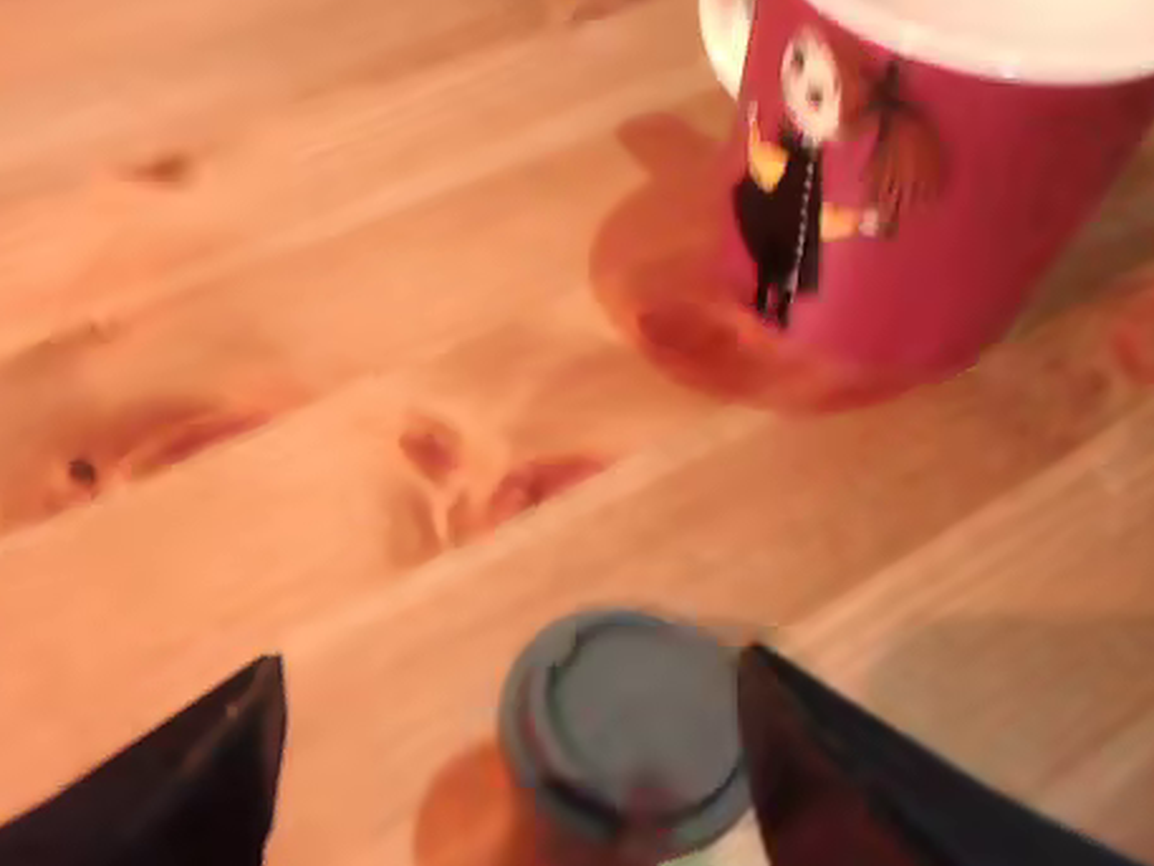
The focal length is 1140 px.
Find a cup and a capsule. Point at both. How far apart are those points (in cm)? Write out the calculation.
Cup: at (958, 97), depth ≈ 19.4 cm
Capsule: at (630, 728), depth ≈ 15.5 cm
Offset across the image ≈ 11.5 cm
Depth offset = 19.4 - 15.5 = 3.9 cm
Total distance = √(offset across the image² + depth offset²) = √(11.5² + 3.9²) = 12.1 cm
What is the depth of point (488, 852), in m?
0.18
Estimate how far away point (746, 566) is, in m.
0.22
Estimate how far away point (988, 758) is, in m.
0.20
